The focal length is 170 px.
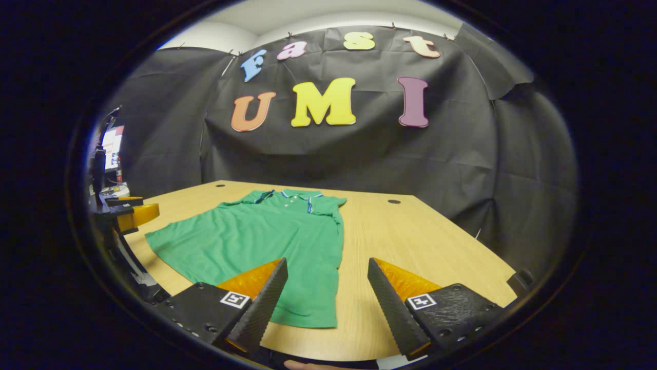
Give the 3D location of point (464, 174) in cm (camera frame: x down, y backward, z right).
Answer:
(-7.8, -58.9, 64.9)

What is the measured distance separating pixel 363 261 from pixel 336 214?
8.34 inches

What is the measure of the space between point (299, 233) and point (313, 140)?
56.3 centimetres

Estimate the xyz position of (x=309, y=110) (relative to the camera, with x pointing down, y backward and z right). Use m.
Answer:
(-0.456, -0.750, -0.105)

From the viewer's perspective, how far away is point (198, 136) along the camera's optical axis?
0.83 m

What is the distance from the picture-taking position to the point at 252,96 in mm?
805

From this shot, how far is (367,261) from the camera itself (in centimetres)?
27.3

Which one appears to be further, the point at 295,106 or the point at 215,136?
the point at 215,136

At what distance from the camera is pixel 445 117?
1.896ft

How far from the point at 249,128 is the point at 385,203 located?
85.7 cm

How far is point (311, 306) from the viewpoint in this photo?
16.3cm

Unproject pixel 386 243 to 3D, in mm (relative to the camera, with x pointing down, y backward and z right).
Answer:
(137, -330, 126)

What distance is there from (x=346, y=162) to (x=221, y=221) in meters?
0.61

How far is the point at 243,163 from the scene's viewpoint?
34.62 inches

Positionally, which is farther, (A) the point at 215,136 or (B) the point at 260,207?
(A) the point at 215,136

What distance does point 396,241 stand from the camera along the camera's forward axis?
1.107 ft

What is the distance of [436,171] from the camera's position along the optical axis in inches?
26.09

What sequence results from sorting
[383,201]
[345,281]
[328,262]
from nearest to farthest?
[345,281], [328,262], [383,201]

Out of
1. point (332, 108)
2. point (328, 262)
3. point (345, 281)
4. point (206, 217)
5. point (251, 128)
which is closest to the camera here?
point (345, 281)

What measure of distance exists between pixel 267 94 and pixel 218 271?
1.02 meters

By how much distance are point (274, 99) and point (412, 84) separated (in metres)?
0.76

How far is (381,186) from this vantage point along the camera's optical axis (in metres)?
0.78

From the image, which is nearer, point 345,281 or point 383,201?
point 345,281
